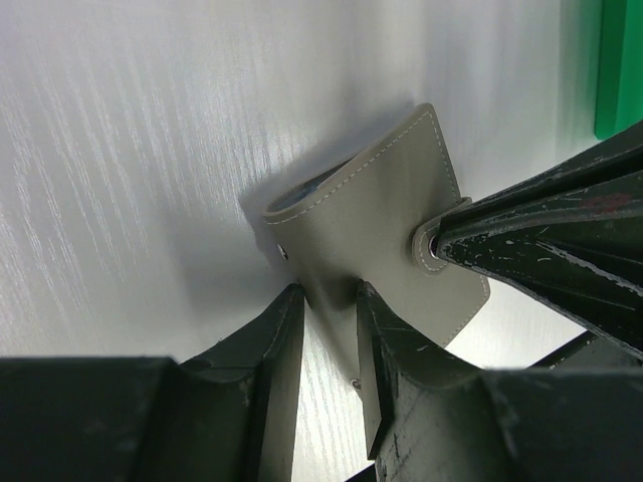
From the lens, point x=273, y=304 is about 0.12 m away.
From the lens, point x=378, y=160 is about 0.14 m away.
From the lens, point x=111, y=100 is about 0.10 m away.
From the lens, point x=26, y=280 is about 0.11 m away.
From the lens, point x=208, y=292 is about 0.13 m away.
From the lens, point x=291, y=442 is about 0.11 m away.
